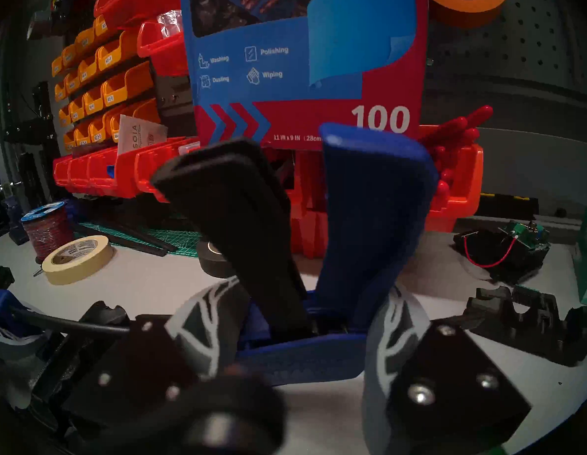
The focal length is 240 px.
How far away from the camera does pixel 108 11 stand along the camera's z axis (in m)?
0.237

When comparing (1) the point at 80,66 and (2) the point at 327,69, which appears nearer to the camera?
(2) the point at 327,69

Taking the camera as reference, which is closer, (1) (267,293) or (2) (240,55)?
(1) (267,293)

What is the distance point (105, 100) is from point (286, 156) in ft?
1.452

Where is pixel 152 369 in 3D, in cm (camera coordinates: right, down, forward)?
(-3.5, 3.5, 5.4)

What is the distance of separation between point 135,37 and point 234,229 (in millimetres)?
556

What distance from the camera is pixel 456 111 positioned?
0.927 feet

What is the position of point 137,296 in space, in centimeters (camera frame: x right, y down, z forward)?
(-19.0, 8.5, 27.5)

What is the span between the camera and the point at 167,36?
25.1cm

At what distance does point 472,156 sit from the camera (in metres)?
0.158

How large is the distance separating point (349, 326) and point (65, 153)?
0.879 m

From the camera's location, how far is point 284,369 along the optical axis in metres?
0.112

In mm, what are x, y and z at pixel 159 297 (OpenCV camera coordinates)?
(-158, 84, 272)

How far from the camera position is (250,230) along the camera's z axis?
67mm

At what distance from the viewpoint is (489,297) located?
18.5cm

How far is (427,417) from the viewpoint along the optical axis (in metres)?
0.046

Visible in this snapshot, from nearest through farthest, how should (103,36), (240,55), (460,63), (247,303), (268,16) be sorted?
(247,303), (268,16), (240,55), (460,63), (103,36)

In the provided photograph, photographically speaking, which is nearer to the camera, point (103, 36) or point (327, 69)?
point (327, 69)

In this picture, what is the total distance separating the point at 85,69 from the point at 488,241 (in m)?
0.803

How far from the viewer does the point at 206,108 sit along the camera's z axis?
19.0 cm

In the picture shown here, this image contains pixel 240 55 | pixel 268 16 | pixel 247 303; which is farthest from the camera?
pixel 240 55

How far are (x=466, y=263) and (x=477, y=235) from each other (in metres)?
0.046

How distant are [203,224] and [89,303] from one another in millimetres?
317
